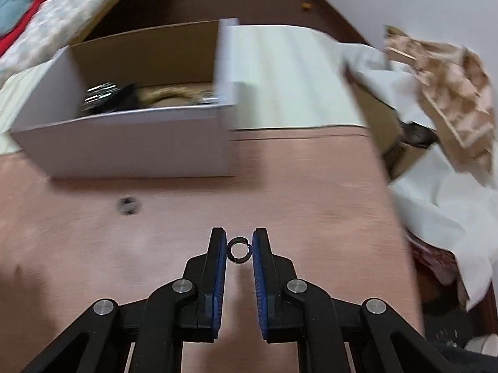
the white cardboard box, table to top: 7.1 centimeters
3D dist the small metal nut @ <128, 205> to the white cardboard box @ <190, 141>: 7.4 centimeters
